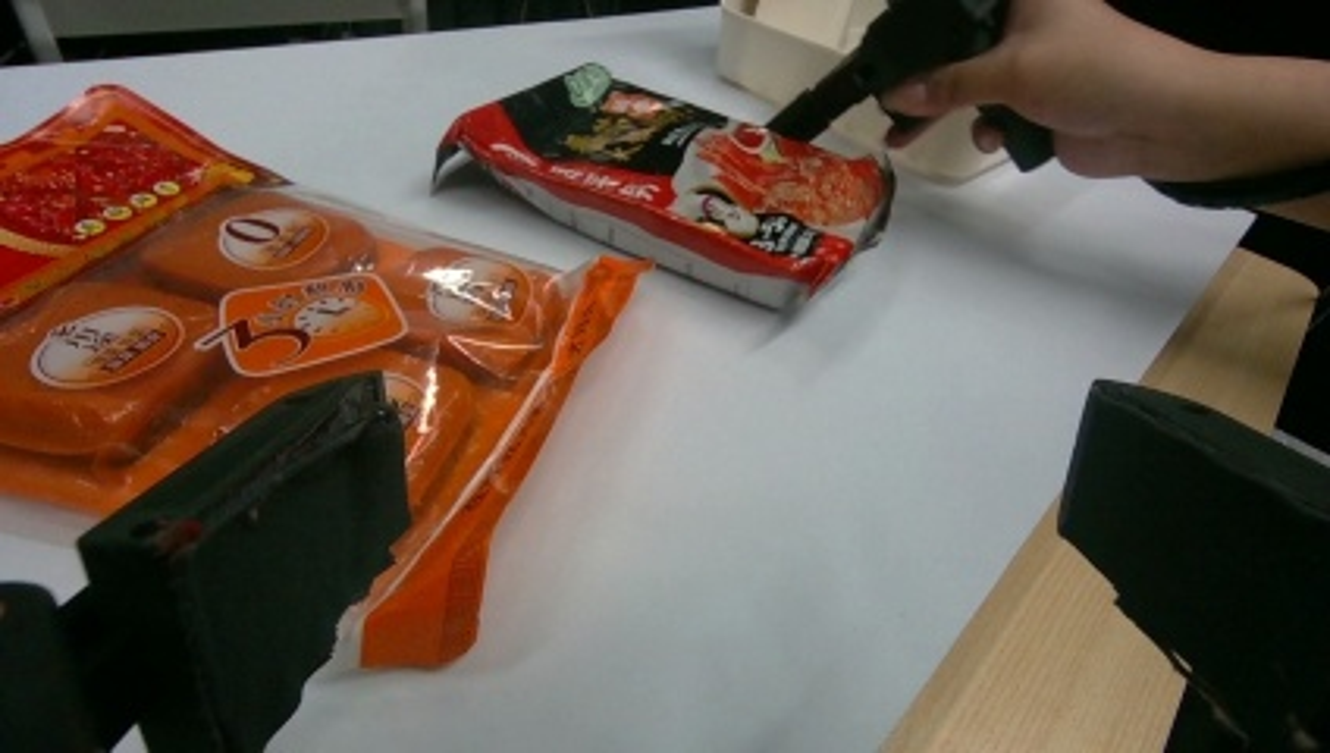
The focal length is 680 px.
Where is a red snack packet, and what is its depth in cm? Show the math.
Position in the image: (744, 208)
Endpoints: (470, 113), (862, 247)
Apparent size = sqrt((862 - 470)^2 + (247 - 113)^2) = 414 px
True size: about 19.3 cm
Distance = focal length * true size / apparent size = 680 * 19.3 / 414 = 31.7 cm
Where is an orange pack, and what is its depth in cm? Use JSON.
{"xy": [208, 290], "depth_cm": 21.7}
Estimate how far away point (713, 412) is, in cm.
24.2
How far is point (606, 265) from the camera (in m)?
0.257
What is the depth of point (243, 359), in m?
0.191
